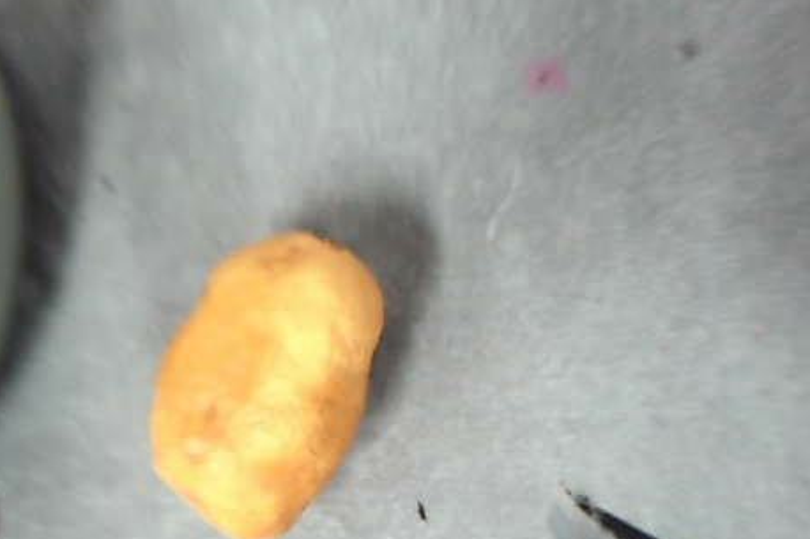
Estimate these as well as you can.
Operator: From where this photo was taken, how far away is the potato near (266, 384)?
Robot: I'd estimate 8.5 in.
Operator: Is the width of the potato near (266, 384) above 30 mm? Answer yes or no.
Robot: yes
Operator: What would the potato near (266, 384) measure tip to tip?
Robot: It comes to about 3.4 in.
